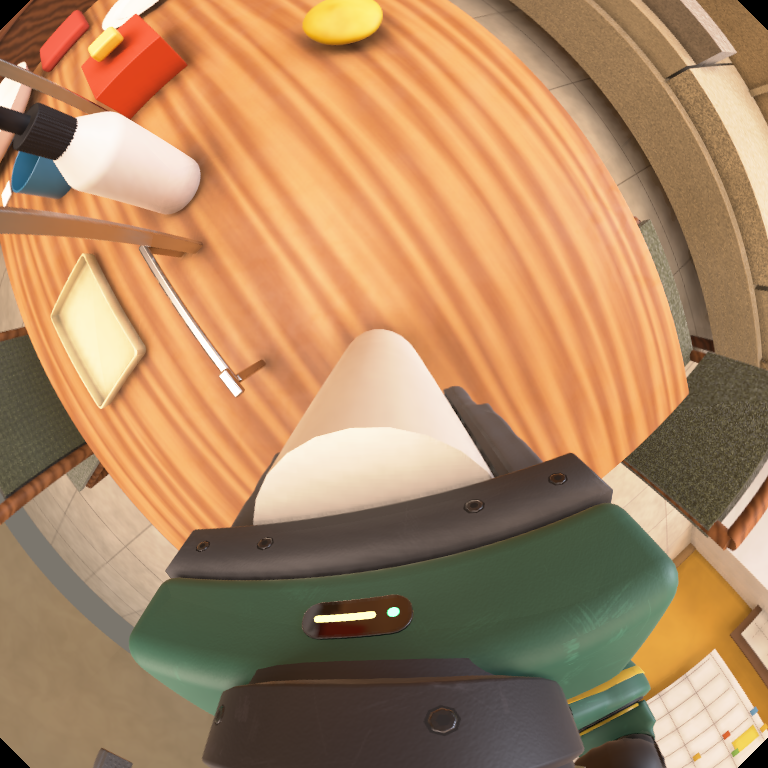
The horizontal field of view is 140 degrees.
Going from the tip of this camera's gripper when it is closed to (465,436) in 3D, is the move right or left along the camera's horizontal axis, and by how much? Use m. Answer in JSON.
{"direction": "right", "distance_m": 0.024}

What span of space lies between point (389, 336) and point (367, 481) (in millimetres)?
175

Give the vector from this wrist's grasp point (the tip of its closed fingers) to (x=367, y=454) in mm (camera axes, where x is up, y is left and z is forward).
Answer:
(7, 4, -114)

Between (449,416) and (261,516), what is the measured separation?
0.06 m

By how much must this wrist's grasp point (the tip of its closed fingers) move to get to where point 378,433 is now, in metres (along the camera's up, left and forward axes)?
(0.012, 0.001, -0.115)

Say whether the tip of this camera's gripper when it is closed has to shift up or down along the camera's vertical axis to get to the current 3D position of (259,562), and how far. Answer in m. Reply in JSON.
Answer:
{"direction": "down", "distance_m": 0.018}

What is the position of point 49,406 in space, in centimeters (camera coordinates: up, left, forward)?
(-5.9, 87.0, 48.3)

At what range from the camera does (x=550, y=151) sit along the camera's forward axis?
258 mm

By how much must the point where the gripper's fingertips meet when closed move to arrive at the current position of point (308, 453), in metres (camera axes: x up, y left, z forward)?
(0.007, 0.018, -0.114)

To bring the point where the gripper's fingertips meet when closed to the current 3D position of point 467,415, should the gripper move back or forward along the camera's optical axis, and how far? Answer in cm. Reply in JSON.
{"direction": "back", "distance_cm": 4.8}

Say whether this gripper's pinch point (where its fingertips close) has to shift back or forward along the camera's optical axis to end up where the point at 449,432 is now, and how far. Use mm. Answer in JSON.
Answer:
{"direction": "back", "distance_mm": 105}

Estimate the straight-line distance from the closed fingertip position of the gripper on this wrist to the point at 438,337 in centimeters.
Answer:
16.1

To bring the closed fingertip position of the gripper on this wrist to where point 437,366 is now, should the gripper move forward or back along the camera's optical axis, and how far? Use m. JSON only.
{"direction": "forward", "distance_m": 0.142}

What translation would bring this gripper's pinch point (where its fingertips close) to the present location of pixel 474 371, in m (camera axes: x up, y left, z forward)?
(0.037, -0.097, 0.144)

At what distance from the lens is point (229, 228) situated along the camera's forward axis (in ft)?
0.92

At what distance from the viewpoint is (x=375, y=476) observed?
0.236 ft

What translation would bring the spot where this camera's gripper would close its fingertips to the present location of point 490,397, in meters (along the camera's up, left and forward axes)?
(0.008, -0.118, 0.152)

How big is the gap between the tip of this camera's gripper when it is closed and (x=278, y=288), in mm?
200

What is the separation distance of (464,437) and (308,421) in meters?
0.04

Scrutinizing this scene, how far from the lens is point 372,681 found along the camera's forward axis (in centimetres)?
2.6
